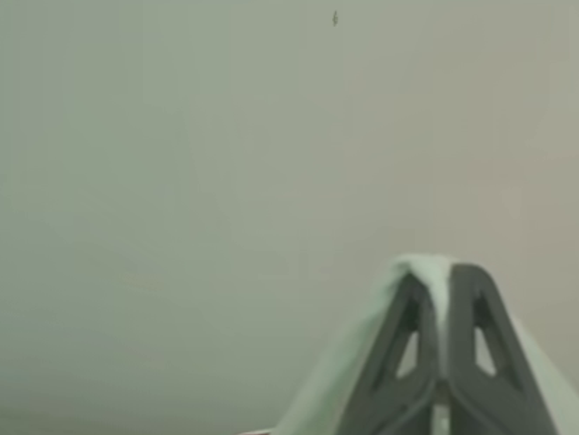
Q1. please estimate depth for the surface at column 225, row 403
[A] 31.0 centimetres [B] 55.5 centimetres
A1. B

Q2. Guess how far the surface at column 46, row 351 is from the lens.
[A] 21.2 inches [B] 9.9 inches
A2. A

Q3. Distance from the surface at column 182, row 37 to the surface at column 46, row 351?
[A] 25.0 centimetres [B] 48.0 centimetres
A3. A

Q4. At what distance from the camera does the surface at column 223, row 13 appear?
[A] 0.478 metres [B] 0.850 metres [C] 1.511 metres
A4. A

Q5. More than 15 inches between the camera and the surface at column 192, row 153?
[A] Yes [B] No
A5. A

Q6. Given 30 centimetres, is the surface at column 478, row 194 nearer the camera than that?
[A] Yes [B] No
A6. B

